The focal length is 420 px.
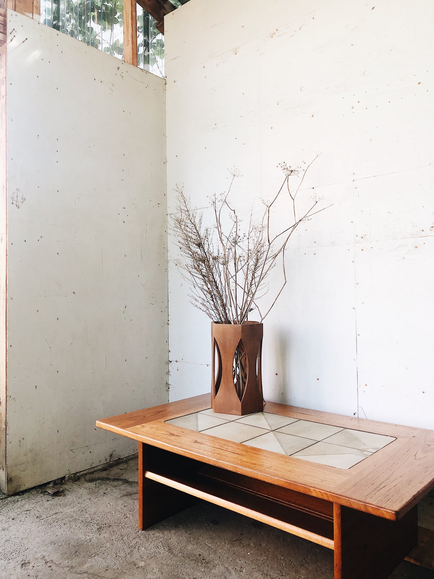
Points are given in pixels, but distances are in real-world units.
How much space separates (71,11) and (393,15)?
1.95 metres

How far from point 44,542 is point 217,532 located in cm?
76

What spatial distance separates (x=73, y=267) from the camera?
2.54 meters

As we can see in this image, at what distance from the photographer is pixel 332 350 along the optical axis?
2.21 meters

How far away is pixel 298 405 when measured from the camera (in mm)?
2336

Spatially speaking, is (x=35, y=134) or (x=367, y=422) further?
(x=35, y=134)

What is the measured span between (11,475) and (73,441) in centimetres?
37

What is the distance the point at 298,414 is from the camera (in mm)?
2057

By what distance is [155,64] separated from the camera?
316cm

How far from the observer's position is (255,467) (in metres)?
1.40

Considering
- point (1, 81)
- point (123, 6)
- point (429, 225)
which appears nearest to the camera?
point (429, 225)

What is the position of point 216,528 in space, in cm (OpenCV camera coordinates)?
(0, 111, 193)

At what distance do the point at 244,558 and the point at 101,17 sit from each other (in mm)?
3284

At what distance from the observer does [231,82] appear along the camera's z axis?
8.91ft

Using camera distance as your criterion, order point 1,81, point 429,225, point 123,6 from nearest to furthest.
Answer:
point 429,225
point 1,81
point 123,6

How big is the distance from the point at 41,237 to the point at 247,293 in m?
1.24

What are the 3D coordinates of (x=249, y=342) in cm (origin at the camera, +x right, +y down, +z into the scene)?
(16, 25, 201)

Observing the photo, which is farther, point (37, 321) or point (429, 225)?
point (37, 321)

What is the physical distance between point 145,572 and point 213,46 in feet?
9.85

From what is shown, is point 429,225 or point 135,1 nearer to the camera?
point 429,225

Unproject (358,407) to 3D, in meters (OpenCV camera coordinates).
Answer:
(0.72, 0.60, 2.11)

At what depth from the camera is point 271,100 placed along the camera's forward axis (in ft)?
8.20

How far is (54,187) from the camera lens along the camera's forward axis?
247 centimetres
